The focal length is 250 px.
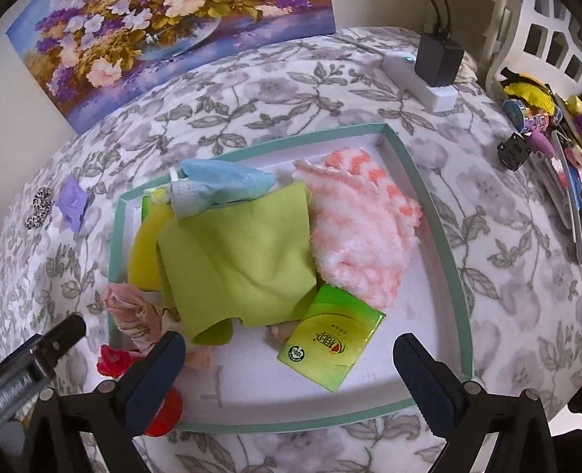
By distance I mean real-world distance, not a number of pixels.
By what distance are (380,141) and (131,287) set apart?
263 millimetres

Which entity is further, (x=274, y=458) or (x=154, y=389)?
(x=274, y=458)

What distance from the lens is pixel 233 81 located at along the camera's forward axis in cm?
31.9

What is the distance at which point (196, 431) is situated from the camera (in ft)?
0.435

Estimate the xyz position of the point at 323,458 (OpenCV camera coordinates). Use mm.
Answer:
(27, 171, 137)

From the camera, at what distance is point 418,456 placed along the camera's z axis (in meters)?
0.122

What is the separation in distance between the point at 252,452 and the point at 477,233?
0.914ft

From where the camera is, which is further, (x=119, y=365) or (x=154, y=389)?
(x=119, y=365)

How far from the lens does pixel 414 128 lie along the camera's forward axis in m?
0.245

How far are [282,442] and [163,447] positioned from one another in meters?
0.122

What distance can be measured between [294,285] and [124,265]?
0.186 meters

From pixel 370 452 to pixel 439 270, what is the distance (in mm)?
157

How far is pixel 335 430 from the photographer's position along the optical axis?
0.146 m

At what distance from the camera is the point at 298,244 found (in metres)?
0.166

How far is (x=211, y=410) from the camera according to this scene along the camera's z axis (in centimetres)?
16.3

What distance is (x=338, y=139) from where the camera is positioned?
0.745 feet

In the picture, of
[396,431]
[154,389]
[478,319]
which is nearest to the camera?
[154,389]

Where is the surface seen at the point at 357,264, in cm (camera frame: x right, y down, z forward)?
(4.1, 1.7, 15.0)

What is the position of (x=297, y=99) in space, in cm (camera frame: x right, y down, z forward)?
(0.8, -17.4, 28.4)

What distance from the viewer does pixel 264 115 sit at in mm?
280

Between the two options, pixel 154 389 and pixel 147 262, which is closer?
pixel 154 389

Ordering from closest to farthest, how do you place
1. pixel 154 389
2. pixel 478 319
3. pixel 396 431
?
pixel 154 389, pixel 396 431, pixel 478 319

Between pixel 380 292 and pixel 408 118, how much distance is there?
0.215 metres
